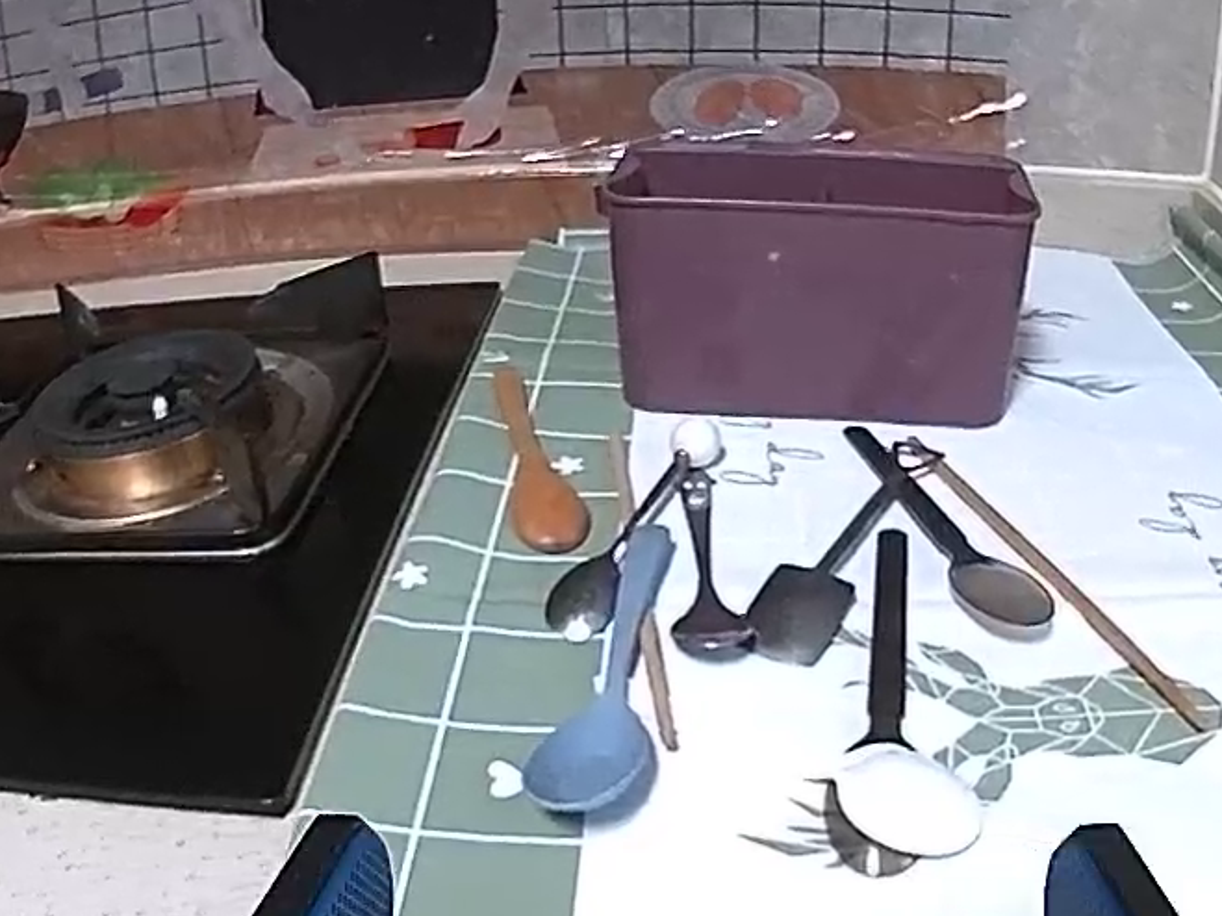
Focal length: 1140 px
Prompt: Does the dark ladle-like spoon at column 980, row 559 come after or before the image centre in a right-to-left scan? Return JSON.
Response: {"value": "before"}

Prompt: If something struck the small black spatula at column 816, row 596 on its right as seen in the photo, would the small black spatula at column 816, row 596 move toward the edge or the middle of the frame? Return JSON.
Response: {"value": "the middle"}

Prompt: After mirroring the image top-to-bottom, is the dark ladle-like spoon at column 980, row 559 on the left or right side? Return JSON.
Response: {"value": "right"}

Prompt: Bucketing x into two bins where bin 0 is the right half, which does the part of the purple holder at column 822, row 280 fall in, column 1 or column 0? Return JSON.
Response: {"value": "column 0"}

